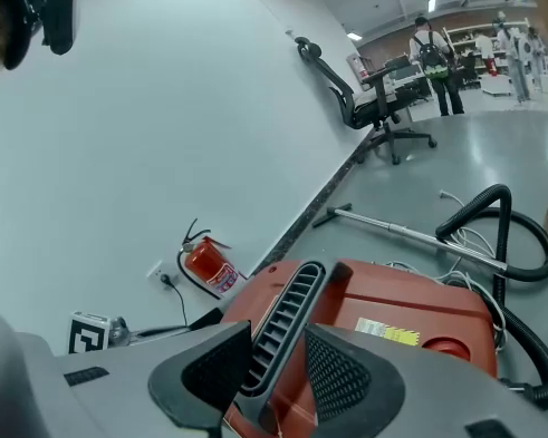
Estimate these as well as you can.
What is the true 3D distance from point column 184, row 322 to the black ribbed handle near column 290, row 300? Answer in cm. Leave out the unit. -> 71.1
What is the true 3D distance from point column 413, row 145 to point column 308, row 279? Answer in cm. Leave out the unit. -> 161.1
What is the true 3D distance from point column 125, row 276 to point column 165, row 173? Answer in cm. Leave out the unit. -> 41.7
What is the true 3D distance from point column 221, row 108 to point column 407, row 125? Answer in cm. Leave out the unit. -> 172.6
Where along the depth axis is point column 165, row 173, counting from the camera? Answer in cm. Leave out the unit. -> 58.5
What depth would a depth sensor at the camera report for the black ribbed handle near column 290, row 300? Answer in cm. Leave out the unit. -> 10.8
